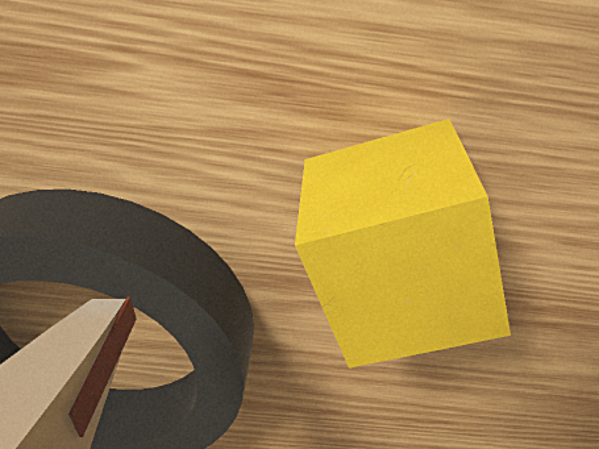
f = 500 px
How far off is the cube at column 400, row 246 from the point at column 232, row 242?
Answer: 6.8 centimetres
Measure the point at column 468, row 316 to the point at column 392, row 83, straight line.
Answer: 6.0 centimetres
In this picture, how far from the camera is the point at column 156, row 50?
Answer: 12.5 centimetres
Less than 6.3 centimetres between the lens and the cube at column 400, row 246?
Answer: no
Give the depth of the point at column 392, row 83 relative to the camera.
Answer: 12.5 centimetres
Distance of the point at column 468, row 316 from the lens?
Answer: 11.4 centimetres
